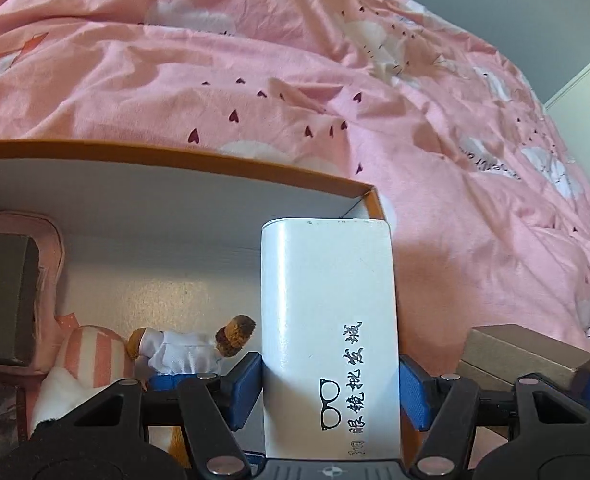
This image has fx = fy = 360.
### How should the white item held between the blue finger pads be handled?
Hold it firmly without squeezing hard.

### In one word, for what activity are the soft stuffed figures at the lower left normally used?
Playing

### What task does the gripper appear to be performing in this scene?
The gripper is moving a white case into or out of an open container.

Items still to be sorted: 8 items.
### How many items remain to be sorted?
8 items

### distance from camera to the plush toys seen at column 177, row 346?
Approximately 0.195 m.

